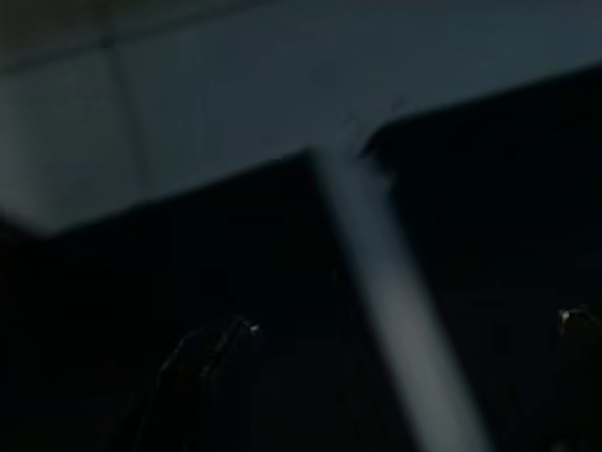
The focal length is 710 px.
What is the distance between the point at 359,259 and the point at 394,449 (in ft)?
0.617

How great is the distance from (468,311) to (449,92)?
0.773ft

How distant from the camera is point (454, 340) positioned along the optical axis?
68.3 centimetres

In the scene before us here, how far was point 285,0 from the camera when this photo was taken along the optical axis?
0.777m

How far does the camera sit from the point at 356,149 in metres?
0.722

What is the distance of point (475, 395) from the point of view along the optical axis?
677 mm

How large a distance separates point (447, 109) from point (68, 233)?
411 mm

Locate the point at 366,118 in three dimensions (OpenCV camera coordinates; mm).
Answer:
(71, -114, 733)

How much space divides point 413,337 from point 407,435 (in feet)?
0.314

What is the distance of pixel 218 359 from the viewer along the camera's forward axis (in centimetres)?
9.4

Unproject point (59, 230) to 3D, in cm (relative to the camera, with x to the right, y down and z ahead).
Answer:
(-24.1, 0.4, 71.7)

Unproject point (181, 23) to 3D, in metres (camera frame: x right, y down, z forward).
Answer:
(-0.128, -0.222, 0.774)

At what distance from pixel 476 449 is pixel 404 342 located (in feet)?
0.414

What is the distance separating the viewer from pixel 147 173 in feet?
2.387

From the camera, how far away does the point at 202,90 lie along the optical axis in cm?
75.0

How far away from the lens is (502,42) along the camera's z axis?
0.760 m

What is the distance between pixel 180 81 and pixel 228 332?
2.246 feet

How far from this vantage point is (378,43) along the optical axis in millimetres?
760
